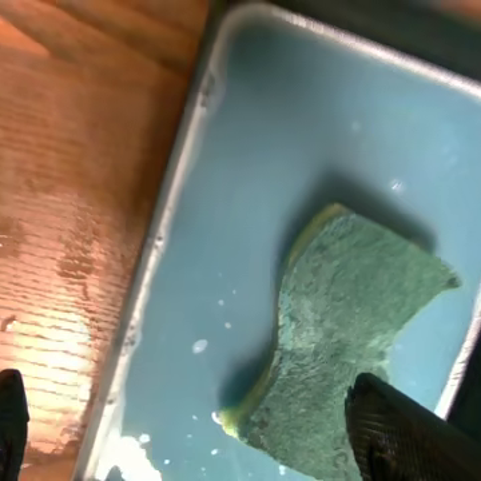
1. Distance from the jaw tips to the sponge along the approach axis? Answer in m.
0.089 m
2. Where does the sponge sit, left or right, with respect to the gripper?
right
